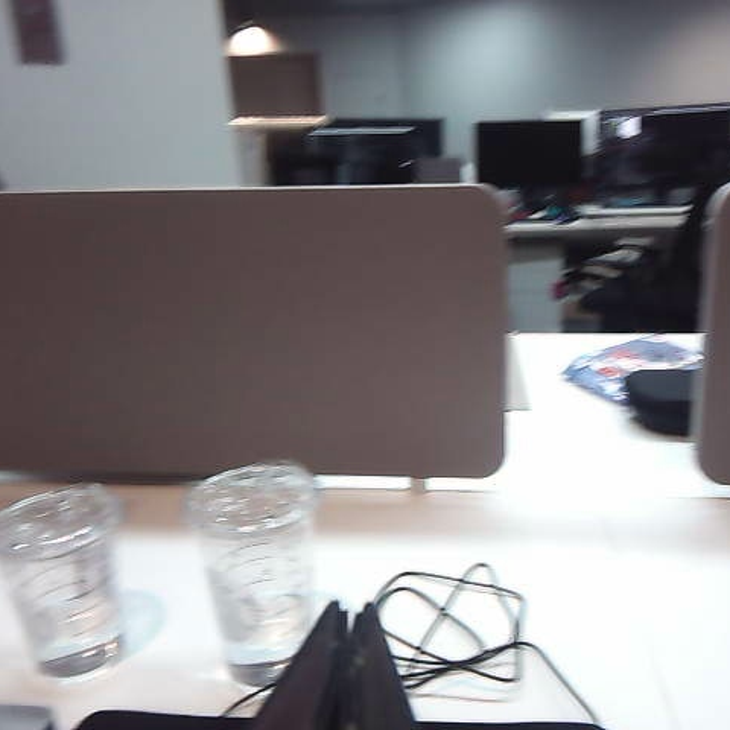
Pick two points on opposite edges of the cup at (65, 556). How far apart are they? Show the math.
Actual size ≈ 13.7 cm
Opposite edges: (37, 496), (113, 658)
Apparent size = √((113 - 37)² + (658 - 496)²) = 179 px
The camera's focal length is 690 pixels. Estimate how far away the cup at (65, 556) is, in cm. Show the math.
Distance = focal length · actual size / apparent size = 690 · 13.7 / 179 = 52.8 cm
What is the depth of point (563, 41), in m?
4.51
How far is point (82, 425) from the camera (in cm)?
79.9
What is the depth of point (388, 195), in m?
0.68
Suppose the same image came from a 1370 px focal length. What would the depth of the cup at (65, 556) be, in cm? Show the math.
Distance = focal length · actual size / apparent size = 1370 · 13.7 / 179 = 104.9 cm
